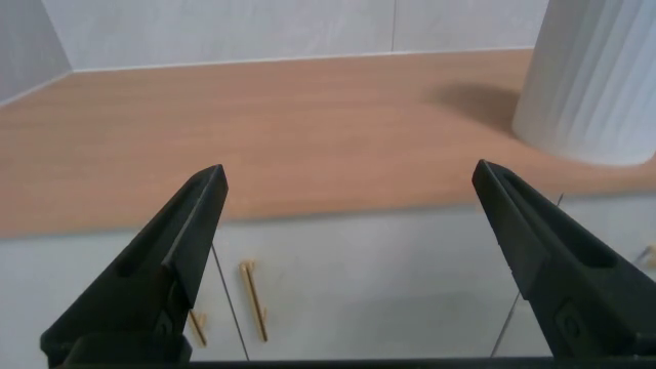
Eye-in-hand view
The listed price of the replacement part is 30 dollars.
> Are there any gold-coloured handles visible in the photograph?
Yes, gold-coloured handles are visible on the white panels.
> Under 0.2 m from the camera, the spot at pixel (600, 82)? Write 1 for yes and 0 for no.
0
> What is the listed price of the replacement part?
30 dollars
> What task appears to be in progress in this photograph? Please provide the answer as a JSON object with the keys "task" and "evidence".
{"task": "unclear", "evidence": "The gripper is open and holds nothing, so no particular task can be identified."}
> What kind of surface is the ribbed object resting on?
A brown, wood-like countertop
